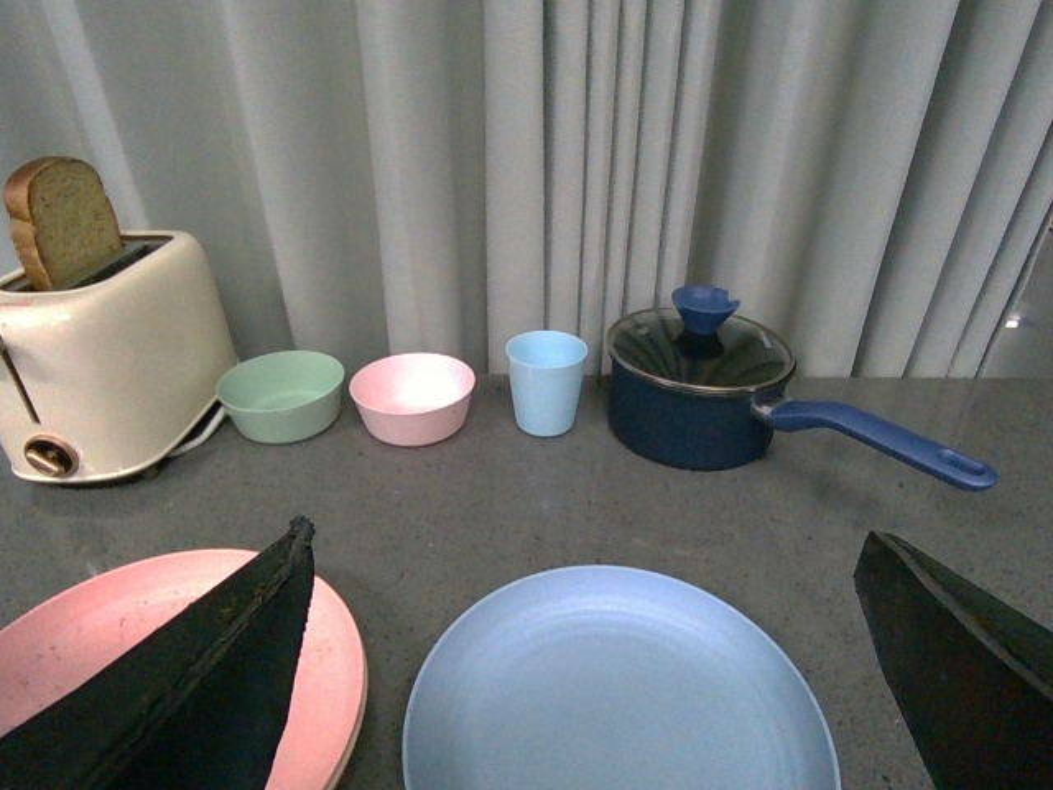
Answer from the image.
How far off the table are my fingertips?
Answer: 0.28 meters
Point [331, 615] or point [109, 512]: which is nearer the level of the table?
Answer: Point [109, 512]
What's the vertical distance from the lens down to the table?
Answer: 0.35 meters
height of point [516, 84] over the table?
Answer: 0.29 meters
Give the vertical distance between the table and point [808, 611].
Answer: 0.00 meters
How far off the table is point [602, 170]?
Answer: 0.22 meters
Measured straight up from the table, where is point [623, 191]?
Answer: 0.20 meters
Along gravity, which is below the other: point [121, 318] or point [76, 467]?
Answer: Point [76, 467]
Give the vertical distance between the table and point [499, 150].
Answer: 0.24 meters
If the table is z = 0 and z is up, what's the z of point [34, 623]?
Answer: 0.04 meters
